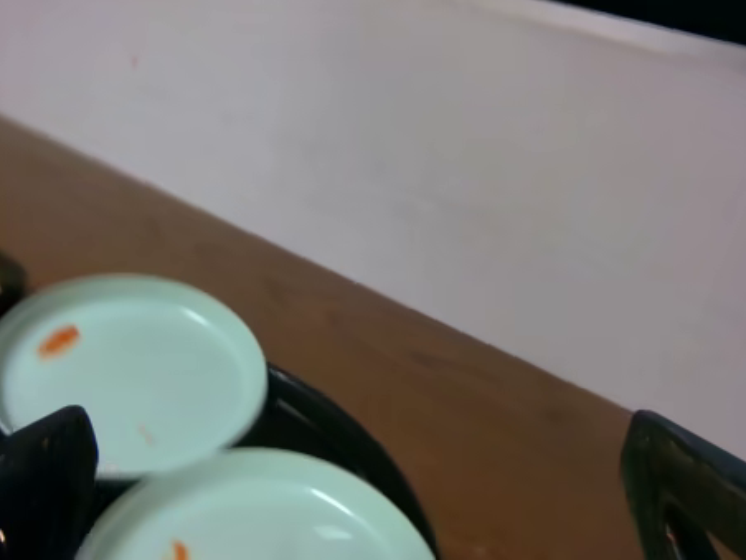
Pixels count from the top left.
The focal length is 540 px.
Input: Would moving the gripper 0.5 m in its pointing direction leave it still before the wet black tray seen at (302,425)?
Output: Nope.
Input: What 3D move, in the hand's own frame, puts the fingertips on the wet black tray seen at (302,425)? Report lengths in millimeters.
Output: 39 mm left, then 210 mm down, then 245 mm forward.
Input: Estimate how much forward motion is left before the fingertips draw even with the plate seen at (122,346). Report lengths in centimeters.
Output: Approx. 26.7 cm.
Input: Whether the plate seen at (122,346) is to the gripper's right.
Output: Nope.
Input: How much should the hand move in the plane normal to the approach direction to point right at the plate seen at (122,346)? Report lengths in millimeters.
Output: 174 mm left, then 155 mm down.
